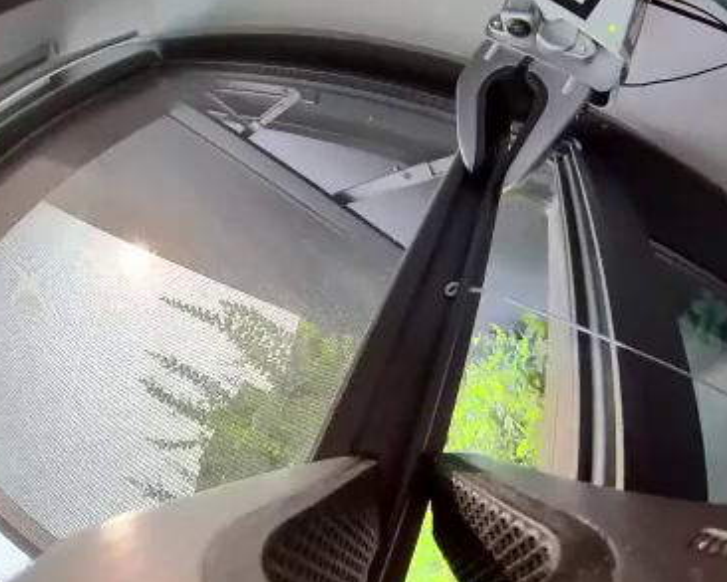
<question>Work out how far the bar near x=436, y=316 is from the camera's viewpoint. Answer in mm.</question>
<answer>127 millimetres</answer>
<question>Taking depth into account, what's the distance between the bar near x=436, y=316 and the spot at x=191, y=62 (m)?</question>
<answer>0.634 metres</answer>
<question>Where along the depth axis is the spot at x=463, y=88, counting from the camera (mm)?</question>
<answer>207 millimetres</answer>
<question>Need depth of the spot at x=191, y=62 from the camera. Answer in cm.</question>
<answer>44.8 centimetres</answer>
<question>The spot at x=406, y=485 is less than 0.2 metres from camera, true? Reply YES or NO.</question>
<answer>YES</answer>
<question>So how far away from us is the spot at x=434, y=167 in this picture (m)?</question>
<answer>0.450 metres</answer>
